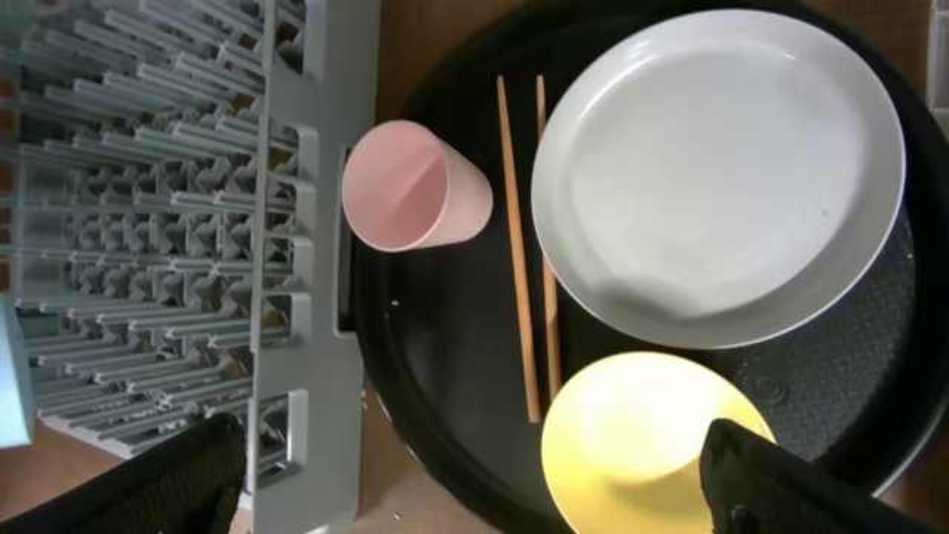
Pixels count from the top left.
(1) The chopstick at 501,94 — how much sideways and how much up or down to line up?
a) 2.0 cm to the right / 4.0 cm down
b) 2.0 cm to the right / 4.0 cm up
c) 2.0 cm to the left / 4.0 cm down
d) 2.0 cm to the left / 4.0 cm up
Solution: b)
(2) State the distance between the gripper fingertips and the round black tray at 841,380.
a) 50.2 cm
b) 25.2 cm
Solution: b)
(3) Do you need to move left to be aligned with the pink cup at 417,192?
a) Yes
b) No
Solution: a)
